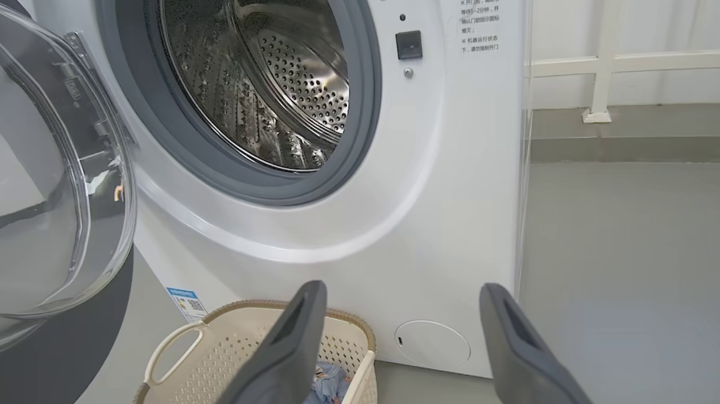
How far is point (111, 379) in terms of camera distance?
0.699 m

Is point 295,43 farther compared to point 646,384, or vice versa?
point 295,43

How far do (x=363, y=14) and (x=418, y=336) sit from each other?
38.6 cm

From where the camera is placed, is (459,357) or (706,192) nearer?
(459,357)

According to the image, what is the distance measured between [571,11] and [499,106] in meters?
0.862

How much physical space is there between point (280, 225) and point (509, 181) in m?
0.293

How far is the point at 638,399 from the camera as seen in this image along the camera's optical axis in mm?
454

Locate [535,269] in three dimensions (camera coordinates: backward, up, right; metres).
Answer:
(-0.700, -0.127, 0.330)

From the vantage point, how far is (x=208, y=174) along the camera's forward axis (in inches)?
20.12

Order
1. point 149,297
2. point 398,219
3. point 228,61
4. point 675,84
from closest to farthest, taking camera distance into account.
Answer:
1. point 398,219
2. point 228,61
3. point 149,297
4. point 675,84

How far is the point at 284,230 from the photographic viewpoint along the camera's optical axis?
1.685 feet

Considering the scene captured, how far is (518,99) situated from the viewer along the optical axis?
0.307 meters

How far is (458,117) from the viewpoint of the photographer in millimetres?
333

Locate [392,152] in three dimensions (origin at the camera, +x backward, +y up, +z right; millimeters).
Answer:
(-395, 49, 34)

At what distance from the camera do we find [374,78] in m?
0.362

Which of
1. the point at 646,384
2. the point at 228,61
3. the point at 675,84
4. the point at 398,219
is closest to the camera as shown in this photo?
the point at 398,219

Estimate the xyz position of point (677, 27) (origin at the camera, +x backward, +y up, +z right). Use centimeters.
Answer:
(-89.6, 43.1, 77.5)

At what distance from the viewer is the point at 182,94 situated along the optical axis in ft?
1.724

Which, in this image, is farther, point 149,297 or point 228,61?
point 149,297

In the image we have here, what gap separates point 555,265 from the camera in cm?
69.9

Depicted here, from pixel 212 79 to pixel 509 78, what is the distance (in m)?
0.442

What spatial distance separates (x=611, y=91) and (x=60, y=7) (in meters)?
1.235

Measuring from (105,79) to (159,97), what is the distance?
5.9 cm
